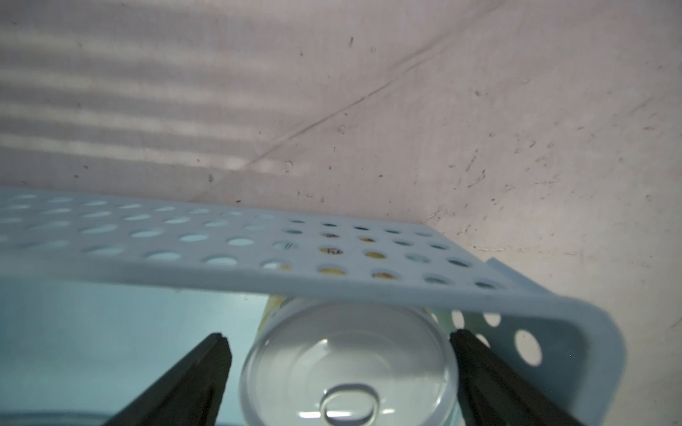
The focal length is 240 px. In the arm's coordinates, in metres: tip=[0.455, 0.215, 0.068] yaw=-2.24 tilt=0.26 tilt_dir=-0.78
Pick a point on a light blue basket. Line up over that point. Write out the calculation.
Light blue basket: at (91, 340)
Going straight down, the gripper lands at: (338, 344)
Gap right in the image ≈ -0.149 m
Gap up in the image ≈ -0.036 m
Image right, in the arm's axes = (cos(yaw), sin(yaw)) = (cos(-2.24), sin(-2.24)) = (-0.620, -0.784)
Image up, in the arm's axes = (-sin(yaw), cos(yaw)) = (0.784, -0.620)
Move = gap right * image right + gap up * image up = -0.149 * (-0.620, -0.784) + (-0.036) * (0.784, -0.620) = (0.064, 0.139) m
Goal = tip + move = (0.455, 0.215) + (0.064, 0.139) = (0.519, 0.354) m
Length of the move = sqrt(0.064^2 + 0.139^2) = 0.153 m
Lined up before moving (within 0.02 m)? 0.153 >= 0.02, so no
